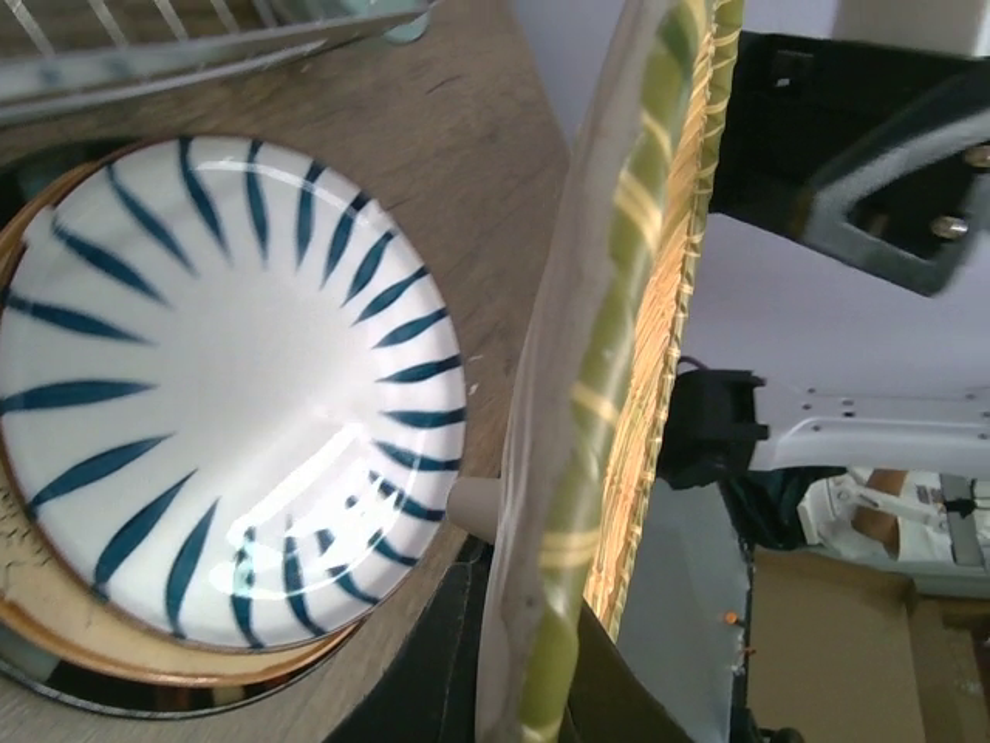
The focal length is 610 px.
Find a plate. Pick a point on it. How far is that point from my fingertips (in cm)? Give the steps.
Where the fingertips would meet: at (505, 597), depth ≈ 9.5 cm
Plate: at (232, 375), depth ≈ 23.6 cm
Ahead = object depth - fingertip depth = 23.6 - 9.5 = 14.1 cm
Right of the fingertips ≈ -10.5 cm
Down from the fingertips ≈ -3.5 cm
Distance = sqrt(ahead^2 + right^2 + down^2) = sqrt(14.1^2 + (-10.5)^2 + (-3.5)^2) = 17.9 cm
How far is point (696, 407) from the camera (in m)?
0.481
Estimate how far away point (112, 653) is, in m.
0.178
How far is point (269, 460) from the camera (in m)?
0.242
